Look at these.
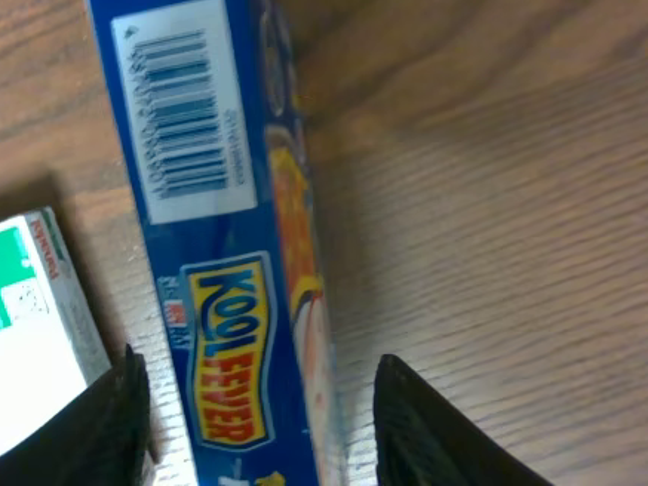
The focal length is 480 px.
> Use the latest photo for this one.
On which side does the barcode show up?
left
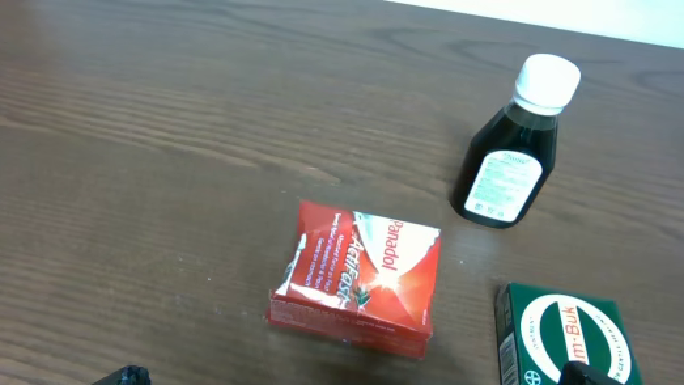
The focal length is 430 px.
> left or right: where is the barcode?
right
